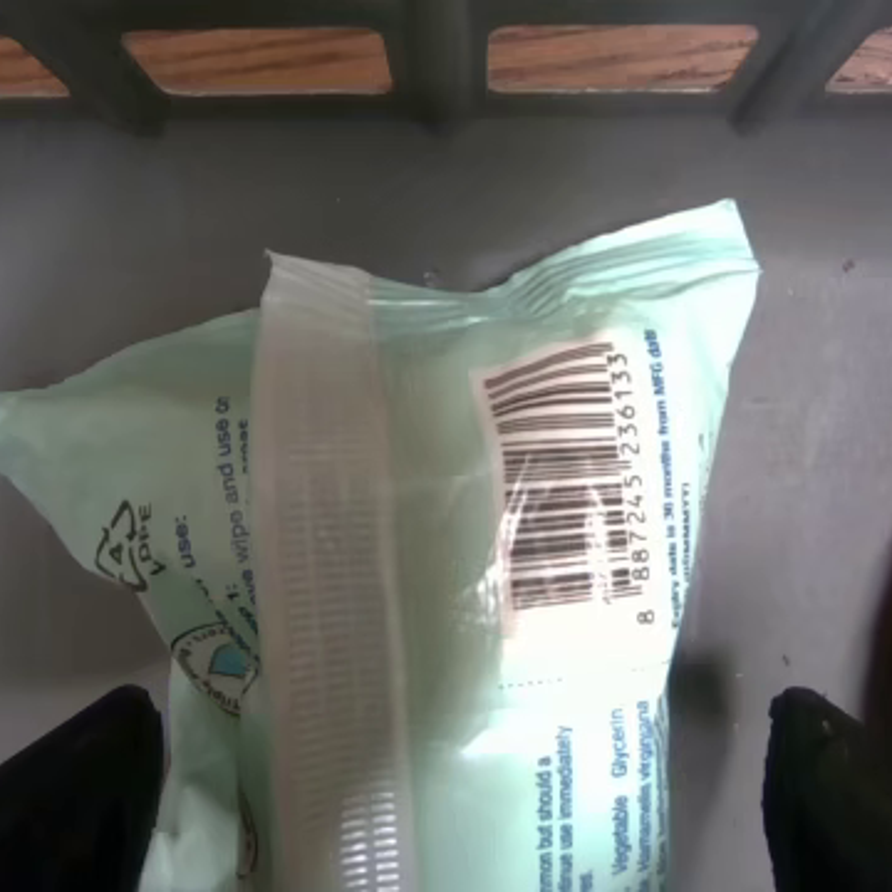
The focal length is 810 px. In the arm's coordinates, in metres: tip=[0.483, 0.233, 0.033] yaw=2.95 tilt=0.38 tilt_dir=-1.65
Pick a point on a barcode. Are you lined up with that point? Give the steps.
Barcode: at (551, 395)
Where the gripper would land: (442, 732)
Gap right in the image ≈ 0.009 m
Gap up in the image ≈ 0.041 m
Image right, in the arm's axes = (cos(yaw), sin(yaw)) = (cos(2.95), sin(2.95)) = (-0.982, 0.190)
Image up, in the arm's axes = (-sin(yaw), cos(yaw)) = (-0.190, -0.982)
Move = gap right × image right + gap up × image up = 0.009 × (-0.982, 0.190) + 0.041 × (-0.190, -0.982) = (-0.017, -0.039) m
Goal = tip + move = (0.483, 0.233) + (-0.017, -0.039) = (0.466, 0.194) m
Length of the move = √((-0.017)² + (-0.039)²) = 0.043 m
Lined up (within 0.02 m)? 0.043 ≥ 0.02, so no
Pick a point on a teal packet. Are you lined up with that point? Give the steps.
Teal packet: at (417, 628)
Where the gripper would land: (442, 732)
Gap right in the image ≈ -0.001 m
Gap up in the image ≈ 0.021 m
Image right, in the arm's axes = (cos(yaw), sin(yaw)) = (cos(2.95), sin(2.95)) = (-0.982, 0.190)
Image up, in the arm's axes = (-sin(yaw), cos(yaw)) = (-0.190, -0.982)
Move = gap right × image right + gap up × image up = -0.001 × (-0.982, 0.190) + 0.021 × (-0.190, -0.982) = (-0.003, -0.021) m
Goal = tip + move = (0.483, 0.233) + (-0.003, -0.021) = (0.480, 0.212) m
Length of the move = √((-0.003)² + (-0.021)²) = 0.021 m
Lined up (within 0.02 m)? 0.021 ≥ 0.02, so no
